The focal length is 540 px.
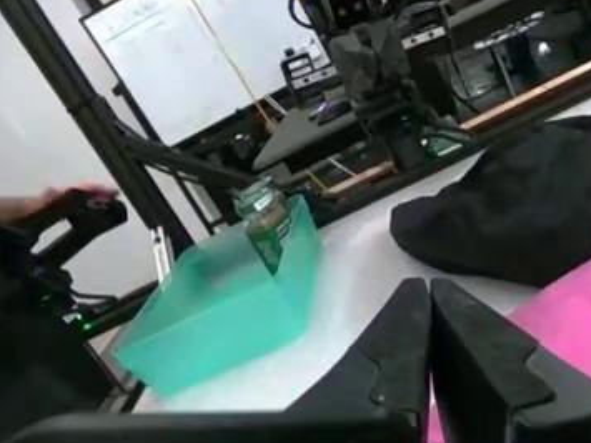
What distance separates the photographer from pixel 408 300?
91 mm

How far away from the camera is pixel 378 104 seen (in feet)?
2.322

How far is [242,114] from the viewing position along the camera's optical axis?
10.881 ft

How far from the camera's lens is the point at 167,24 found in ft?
10.229

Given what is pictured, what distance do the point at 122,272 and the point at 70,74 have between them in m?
2.240

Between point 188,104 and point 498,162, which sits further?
point 188,104

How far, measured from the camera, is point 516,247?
0.368 m

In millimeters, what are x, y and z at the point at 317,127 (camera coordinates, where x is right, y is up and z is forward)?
(52, 207, 1195)

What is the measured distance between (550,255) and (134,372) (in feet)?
1.316

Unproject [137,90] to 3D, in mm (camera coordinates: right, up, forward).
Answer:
(-885, 750, 3252)

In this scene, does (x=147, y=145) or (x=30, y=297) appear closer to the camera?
(x=147, y=145)

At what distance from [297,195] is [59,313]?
17.56 inches

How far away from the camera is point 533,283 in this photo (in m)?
0.378

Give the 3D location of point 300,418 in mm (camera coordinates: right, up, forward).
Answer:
(0, -13, 36)

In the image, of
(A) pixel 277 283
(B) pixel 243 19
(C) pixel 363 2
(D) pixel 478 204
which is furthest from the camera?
(B) pixel 243 19

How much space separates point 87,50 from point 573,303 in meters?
3.308

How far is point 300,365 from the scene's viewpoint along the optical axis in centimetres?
48.3

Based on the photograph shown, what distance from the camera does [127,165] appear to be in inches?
30.97

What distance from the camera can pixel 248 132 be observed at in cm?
334.5

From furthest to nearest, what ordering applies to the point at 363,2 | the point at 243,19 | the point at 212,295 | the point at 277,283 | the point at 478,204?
the point at 243,19 > the point at 212,295 > the point at 363,2 > the point at 277,283 > the point at 478,204

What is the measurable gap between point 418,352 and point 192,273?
714mm

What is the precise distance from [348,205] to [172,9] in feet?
8.836

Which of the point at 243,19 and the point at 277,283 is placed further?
the point at 243,19
